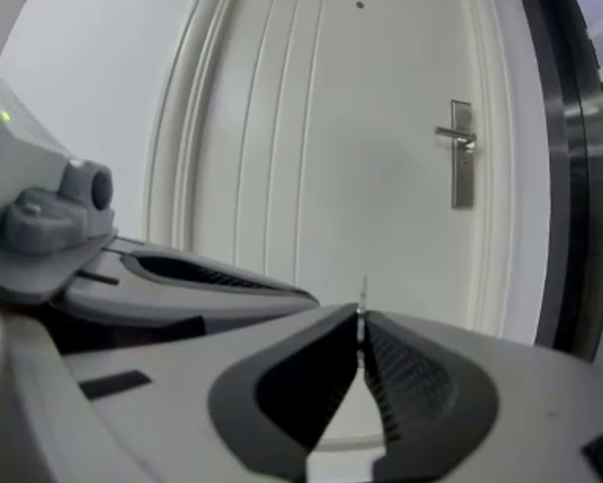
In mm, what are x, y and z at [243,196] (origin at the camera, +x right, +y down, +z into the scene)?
(-149, -110, 613)

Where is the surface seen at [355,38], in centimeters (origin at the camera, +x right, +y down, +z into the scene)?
(12.5, -57.1, 51.1)

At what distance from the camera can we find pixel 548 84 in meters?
0.397

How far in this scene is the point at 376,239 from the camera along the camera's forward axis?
59.7 centimetres

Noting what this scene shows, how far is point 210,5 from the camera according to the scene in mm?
504

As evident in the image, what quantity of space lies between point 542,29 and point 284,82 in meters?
0.953

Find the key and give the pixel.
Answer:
(362, 299)

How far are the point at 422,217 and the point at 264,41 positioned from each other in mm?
672

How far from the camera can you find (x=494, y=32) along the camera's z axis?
0.400m

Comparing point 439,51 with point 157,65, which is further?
point 157,65

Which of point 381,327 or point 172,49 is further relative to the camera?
point 172,49

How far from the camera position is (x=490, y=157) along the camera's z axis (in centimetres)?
49.5

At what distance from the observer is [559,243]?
47.6 centimetres

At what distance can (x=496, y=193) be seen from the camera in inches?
19.92

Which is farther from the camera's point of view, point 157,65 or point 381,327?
point 157,65

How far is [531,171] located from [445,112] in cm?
33.9

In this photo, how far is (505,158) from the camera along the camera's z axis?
47.7 cm

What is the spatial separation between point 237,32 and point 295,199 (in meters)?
0.529
